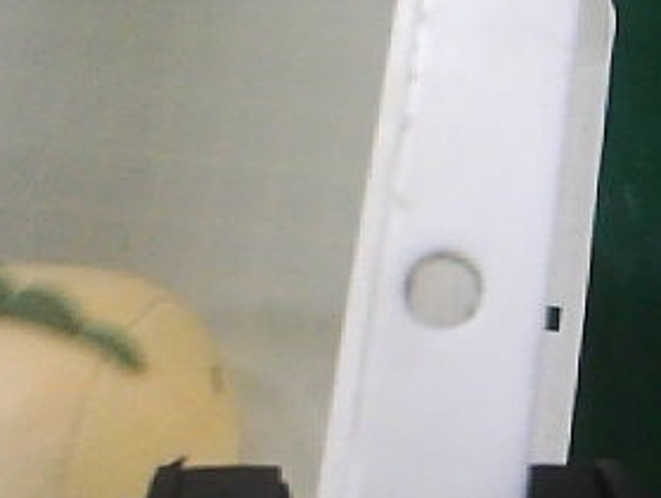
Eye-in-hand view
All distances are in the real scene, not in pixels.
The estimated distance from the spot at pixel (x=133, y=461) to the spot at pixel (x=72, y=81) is 6 in.
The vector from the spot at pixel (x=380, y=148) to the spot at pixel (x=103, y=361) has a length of 6 in.
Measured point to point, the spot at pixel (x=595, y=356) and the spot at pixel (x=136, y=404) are 6 in apart.
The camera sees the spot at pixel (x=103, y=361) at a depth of 10 in.
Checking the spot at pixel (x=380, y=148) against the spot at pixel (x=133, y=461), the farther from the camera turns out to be the spot at pixel (x=133, y=461).
